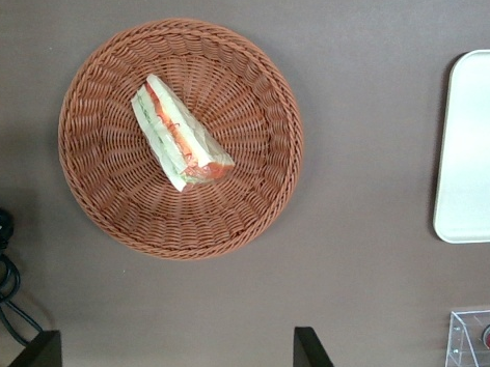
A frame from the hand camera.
Prompt: Could you tell me whether the basket at <110, 201> would fit into a gap 150 mm wide? (yes/no)
Response: No.

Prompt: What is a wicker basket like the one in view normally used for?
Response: Holding or serving food

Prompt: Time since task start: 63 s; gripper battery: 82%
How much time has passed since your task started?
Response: 63 seconds have passed since the task started.

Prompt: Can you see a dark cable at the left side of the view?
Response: Yes, at the left edge

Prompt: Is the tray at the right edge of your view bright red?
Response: No, the tray at the right edge is white.

